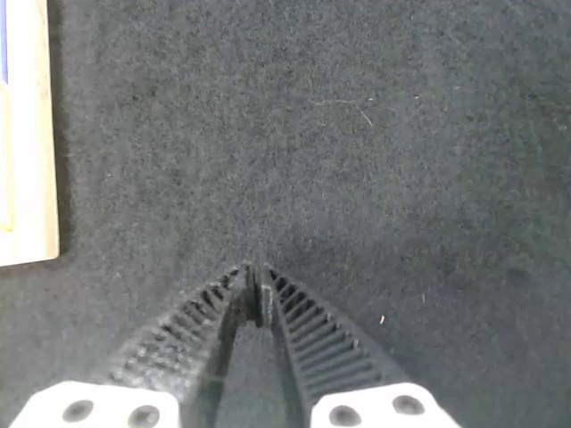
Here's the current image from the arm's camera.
Given point <287, 323> and point <539, 121>, return the one farther from the camera.
Answer:
Point <539, 121>.
What's the depth of point <344, 55> in this frame? A rough figure will do.
Answer:
0.15 m.
Taking 0.07 m as the threshold, is point <118, 234> beyond it from the camera? Write 1 for yes and 0 for no.
Answer:
1
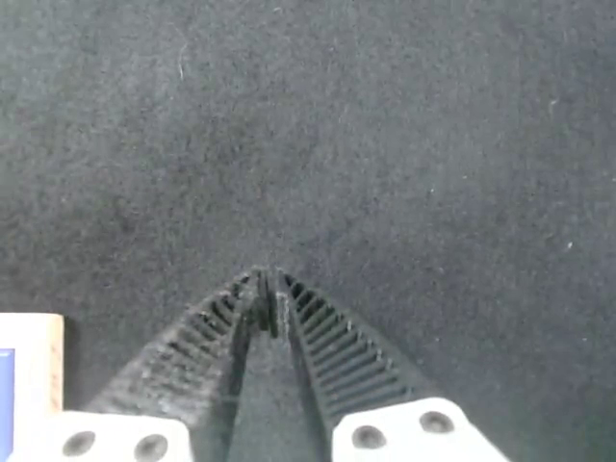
Given point <234, 343> and point <96, 121>, return the one farther from the camera.
Answer:
Point <96, 121>.
What's the depth of point <490, 306> in this frame? A rough figure will do.
Answer:
0.14 m.
Taking 0.31 m as the threshold, is point <184, 29> beyond it from the camera? Write 1 for yes and 0 for no.
Answer:
0
